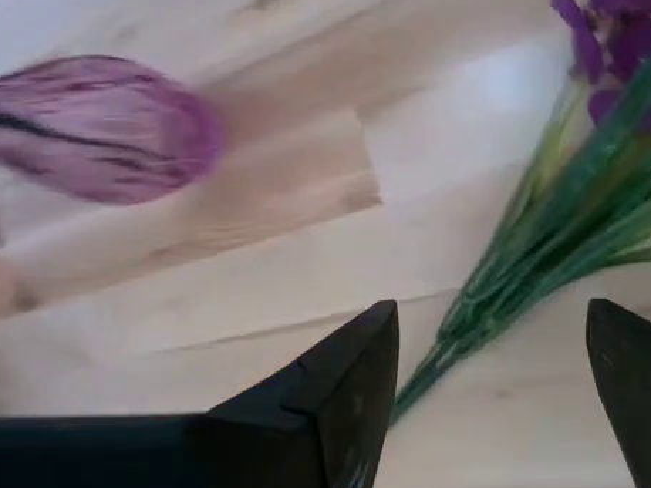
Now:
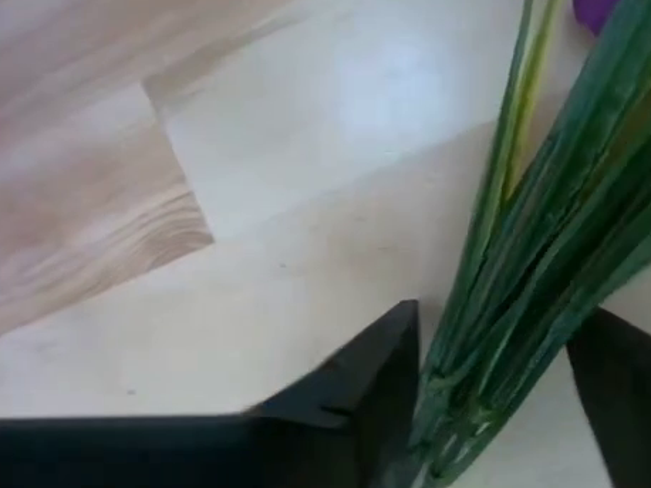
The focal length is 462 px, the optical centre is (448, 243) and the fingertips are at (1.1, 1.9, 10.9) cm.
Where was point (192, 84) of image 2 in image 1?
[382, 112]
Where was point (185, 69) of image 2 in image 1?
[379, 103]
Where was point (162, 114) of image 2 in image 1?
[364, 127]
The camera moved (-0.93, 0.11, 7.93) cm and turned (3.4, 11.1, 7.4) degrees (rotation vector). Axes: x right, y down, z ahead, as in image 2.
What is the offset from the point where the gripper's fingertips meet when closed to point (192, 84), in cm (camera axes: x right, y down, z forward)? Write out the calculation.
In image 1: (382, 112)
Lens distortion: small
Corrected for the turn = (382, 112) rotated by (-3.4, -11.1, -7.4) degrees = (273, 151)
Parallax in x = 273 - 192 = 81 px
Pixels from centre = 273 - 448 = -175 px
Depth = (focal length * move right - pixels from centre * move ahead) / parallax = (462 * (-0.93) - (-175) * 7.93) / 81 = (-429.66 - (-1387.75)) / 81 = 958.09 / 81 = 11.8 cm
Right of the camera = (x - centre x) * depth / focal length = (192 - 448) * 11.8 / 462 = -6.5 cm
Down from the camera = (y - centre y) * depth / focal length = (84 - 243) * 11.8 / 462 = -4.1 cm
Offset = (right, down, depth) - fingertips = (-6.5, -4.1, 11.8) - (1.1, 1.9, 10.9) = (-7.6, -6.0, 0.9) cm
If I closed now, would that point be between the fingertips? no
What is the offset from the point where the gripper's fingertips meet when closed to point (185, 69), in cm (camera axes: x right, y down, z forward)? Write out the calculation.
In image 1: (379, 103)
Lens distortion: small
Corrected for the turn = (379, 103) rotated by (-3.4, -11.1, -7.4) degrees = (269, 142)
Parallax in x = 269 - 185 = 84 px
Pixels from centre = 269 - 448 = -179 px
Depth = (focal length * move right - pixels from centre * move ahead) / parallax = (462 * (-0.93) - (-179) * 7.93) / 84 = (-429.66 - (-1419.47)) / 84 = 989.81 / 84 = 11.8 cm
Right of the camera = (x - centre x) * depth / focal length = (185 - 448) * 11.8 / 462 = -6.7 cm
Down from the camera = (y - centre y) * depth / focal length = (69 - 243) * 11.8 / 462 = -4.4 cm
Offset = (right, down, depth) - fingertips = (-6.7, -4.4, 11.8) - (1.1, 1.9, 10.9) = (-7.8, -6.3, 0.9) cm
If I closed now, would that point be between the fingertips? no
